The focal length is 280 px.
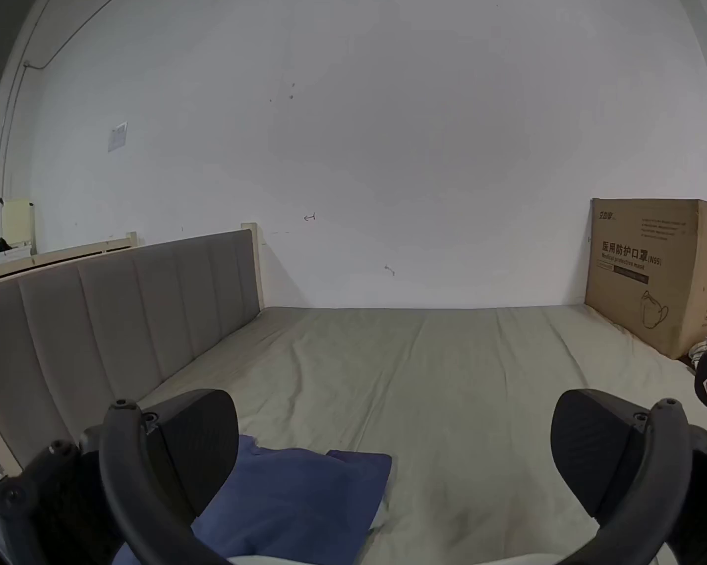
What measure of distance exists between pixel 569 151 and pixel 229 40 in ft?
5.668

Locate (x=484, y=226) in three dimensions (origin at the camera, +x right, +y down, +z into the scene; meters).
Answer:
(0.522, -0.222, 1.033)

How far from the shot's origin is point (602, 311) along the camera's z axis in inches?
34.14

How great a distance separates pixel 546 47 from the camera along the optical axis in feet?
2.462

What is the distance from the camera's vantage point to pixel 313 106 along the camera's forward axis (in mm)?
1026

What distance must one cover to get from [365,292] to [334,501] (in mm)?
896

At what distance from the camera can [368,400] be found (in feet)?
1.916

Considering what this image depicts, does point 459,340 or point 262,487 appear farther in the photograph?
point 459,340

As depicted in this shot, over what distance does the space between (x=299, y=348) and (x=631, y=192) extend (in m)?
1.603

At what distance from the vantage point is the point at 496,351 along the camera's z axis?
735 millimetres

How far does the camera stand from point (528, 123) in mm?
883

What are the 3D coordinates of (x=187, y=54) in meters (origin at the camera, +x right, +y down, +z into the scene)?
(-0.976, -1.200, 1.042)

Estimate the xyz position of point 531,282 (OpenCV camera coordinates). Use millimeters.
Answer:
(762, 12, 1050)

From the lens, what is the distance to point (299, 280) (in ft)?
4.008

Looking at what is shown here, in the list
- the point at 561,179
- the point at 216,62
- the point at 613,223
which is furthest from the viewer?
the point at 216,62

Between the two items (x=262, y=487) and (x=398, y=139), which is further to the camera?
(x=398, y=139)

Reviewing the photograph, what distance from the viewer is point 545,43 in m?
0.744

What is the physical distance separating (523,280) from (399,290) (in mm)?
539

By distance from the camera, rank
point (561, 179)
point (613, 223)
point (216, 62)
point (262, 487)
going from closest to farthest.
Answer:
point (262, 487)
point (613, 223)
point (561, 179)
point (216, 62)

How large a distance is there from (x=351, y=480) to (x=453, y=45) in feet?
4.755

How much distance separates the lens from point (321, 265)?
1.188 meters

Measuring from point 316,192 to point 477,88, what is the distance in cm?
80.4

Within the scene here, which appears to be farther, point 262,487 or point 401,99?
point 401,99
